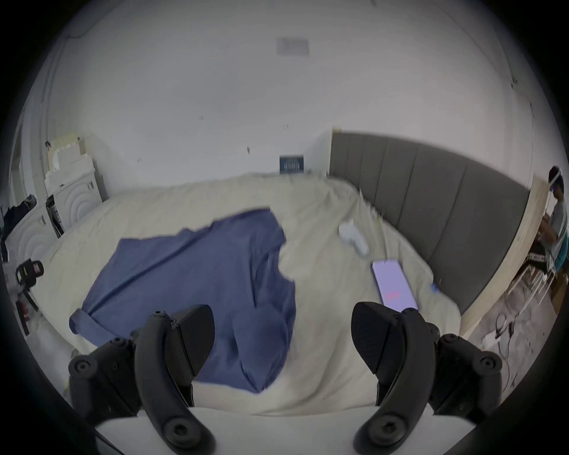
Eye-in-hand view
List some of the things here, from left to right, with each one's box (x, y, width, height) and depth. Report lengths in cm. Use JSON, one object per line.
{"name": "blue shirt", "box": [69, 209, 226, 184], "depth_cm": 39.3}
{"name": "dark blue box", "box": [279, 156, 25, 18], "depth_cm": 118.7}
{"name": "smartphone", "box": [371, 259, 47, 53], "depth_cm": 30.3}

